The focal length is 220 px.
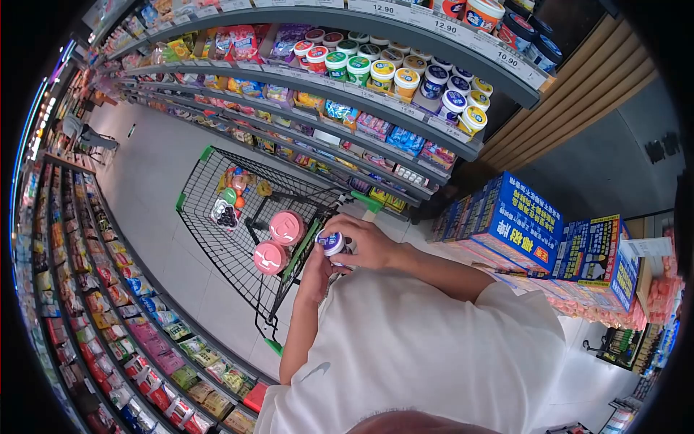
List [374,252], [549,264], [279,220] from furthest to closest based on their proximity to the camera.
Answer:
[279,220], [549,264], [374,252]

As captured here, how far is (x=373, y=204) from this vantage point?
1.895 ft

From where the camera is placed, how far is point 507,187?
0.559 metres

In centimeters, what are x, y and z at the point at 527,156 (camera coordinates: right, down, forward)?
(70.4, -27.2, 64.9)

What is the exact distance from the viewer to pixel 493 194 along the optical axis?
1.970 feet

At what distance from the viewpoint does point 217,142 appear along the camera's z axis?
4.986 feet

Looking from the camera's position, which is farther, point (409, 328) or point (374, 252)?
point (374, 252)

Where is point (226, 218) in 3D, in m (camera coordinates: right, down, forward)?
(-0.626, -0.033, 0.998)

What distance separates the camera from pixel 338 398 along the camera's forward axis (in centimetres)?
18.2

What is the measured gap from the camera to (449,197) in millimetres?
1010

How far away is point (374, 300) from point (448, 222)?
0.753 m

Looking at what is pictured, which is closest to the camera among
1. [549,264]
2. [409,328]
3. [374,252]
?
[409,328]

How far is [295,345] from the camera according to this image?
0.391m

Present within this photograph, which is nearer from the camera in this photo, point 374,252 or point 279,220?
point 374,252

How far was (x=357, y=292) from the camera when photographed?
39.0 cm

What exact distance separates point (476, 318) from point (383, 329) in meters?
0.118

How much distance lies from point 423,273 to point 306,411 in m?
0.297

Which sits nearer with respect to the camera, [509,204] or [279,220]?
[509,204]

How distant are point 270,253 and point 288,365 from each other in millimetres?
590

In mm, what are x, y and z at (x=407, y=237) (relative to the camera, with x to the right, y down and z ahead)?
(380, 85, 1456)

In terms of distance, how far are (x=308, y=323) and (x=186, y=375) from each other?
4.412 ft

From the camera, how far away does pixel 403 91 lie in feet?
1.354

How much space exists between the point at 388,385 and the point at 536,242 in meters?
0.680
